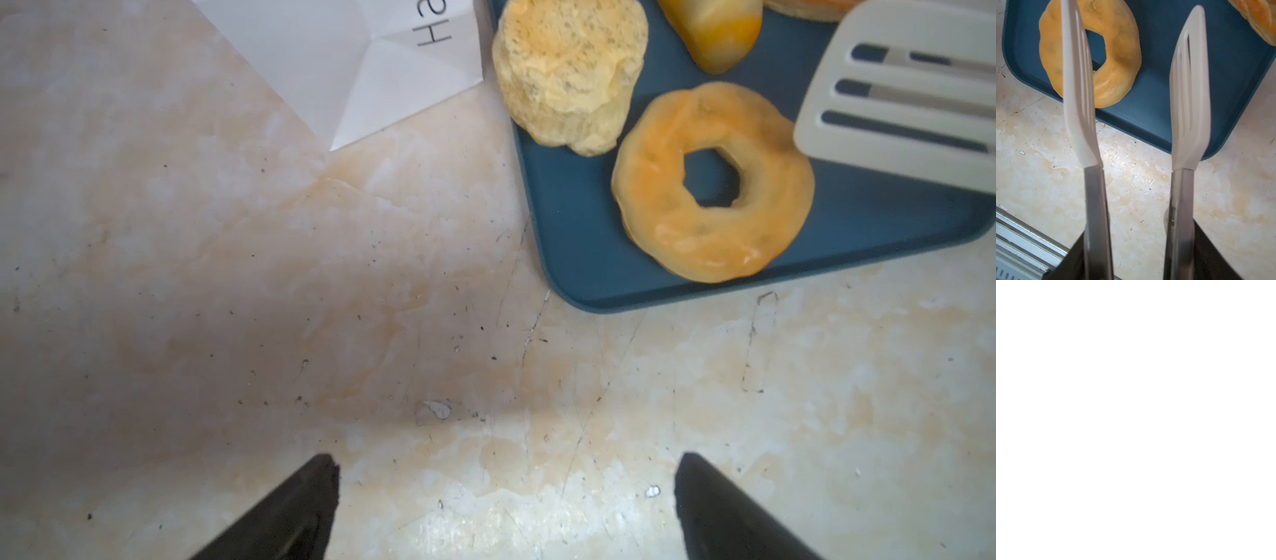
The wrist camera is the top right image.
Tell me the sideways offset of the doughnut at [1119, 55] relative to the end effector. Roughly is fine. left by 2 cm
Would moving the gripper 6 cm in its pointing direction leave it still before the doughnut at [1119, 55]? yes
